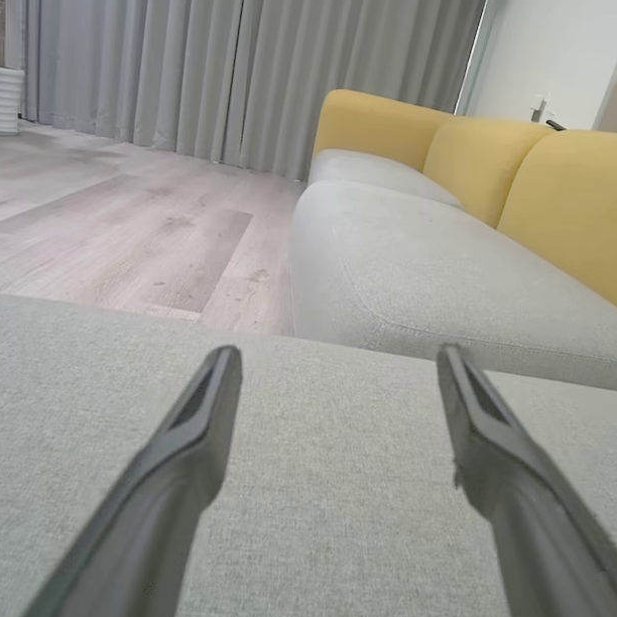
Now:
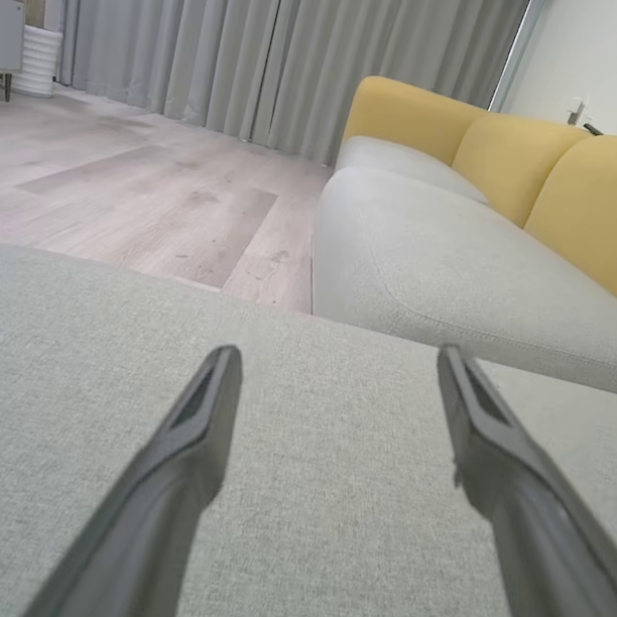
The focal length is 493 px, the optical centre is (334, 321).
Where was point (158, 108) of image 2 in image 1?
[127, 137]
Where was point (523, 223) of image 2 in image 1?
[496, 223]
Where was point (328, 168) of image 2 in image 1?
[301, 184]
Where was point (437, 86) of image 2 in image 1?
[401, 95]
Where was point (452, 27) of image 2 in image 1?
[411, 36]
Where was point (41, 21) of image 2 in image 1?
[2, 60]
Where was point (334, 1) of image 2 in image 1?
[293, 19]
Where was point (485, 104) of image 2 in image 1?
[450, 108]
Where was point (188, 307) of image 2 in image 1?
[155, 341]
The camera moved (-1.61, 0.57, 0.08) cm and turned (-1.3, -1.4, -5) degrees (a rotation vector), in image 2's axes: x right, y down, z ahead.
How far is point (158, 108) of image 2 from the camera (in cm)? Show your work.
Match in image 1: (127, 137)
Lens distortion: small
With the camera's turn undone = (127, 137) rotated by (1.3, 1.4, 5) degrees = (156, 109)
Shift in x = 156 - 158 = -2 px, too small to triangulate
Depth ≈ 350.7 cm
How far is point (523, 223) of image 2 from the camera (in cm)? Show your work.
Match in image 1: (496, 223)
Lens distortion: small
With the camera's turn undone = (496, 223) rotated by (1.3, 1.4, 5) degrees = (519, 226)
Shift in x = 519 - 523 = -4 px, too small to triangulate
Depth ≈ 171.8 cm
